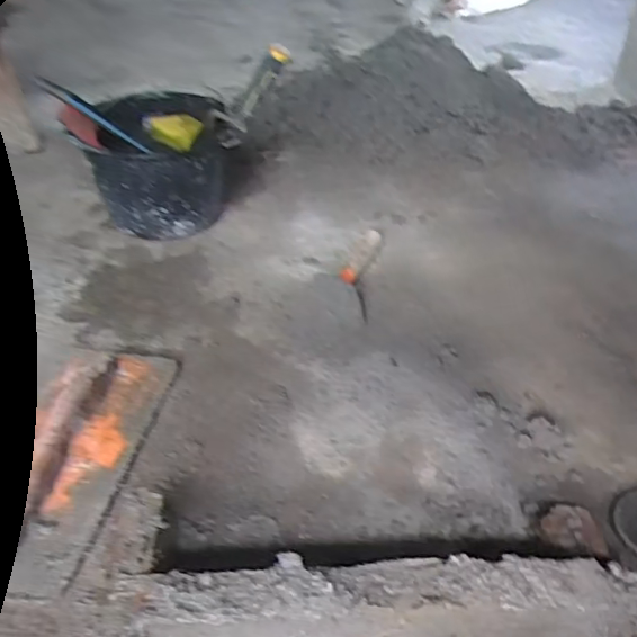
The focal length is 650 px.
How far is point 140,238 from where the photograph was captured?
3.666 ft

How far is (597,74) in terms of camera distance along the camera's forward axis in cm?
179.0

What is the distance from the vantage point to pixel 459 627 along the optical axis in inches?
19.80

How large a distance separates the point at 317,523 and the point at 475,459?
0.204 m

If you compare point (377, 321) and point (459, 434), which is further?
point (377, 321)

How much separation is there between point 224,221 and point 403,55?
593 mm

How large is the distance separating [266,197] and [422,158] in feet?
1.135

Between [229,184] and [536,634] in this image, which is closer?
[536,634]

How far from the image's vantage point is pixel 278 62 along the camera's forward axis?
940mm

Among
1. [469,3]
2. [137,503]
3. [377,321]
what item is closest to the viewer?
[137,503]

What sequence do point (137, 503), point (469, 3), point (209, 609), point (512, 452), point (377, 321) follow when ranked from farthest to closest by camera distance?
point (469, 3) → point (377, 321) → point (512, 452) → point (137, 503) → point (209, 609)

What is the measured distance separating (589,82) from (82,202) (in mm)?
1347

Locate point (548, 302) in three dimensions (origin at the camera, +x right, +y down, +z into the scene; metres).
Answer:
(0.361, -0.026, 1.025)

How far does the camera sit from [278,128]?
148.2cm

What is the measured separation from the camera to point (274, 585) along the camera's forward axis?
1.632ft

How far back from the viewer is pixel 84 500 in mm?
674

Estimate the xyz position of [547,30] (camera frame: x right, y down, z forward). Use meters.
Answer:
(0.763, -0.958, 2.176)

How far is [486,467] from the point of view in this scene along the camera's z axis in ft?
2.442

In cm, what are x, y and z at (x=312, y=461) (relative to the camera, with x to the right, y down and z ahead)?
(-0.7, 16.4, 74.5)

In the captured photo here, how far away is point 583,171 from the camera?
1395mm

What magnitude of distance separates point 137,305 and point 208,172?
0.831ft

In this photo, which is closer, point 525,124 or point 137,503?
point 137,503

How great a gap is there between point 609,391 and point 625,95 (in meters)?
1.079
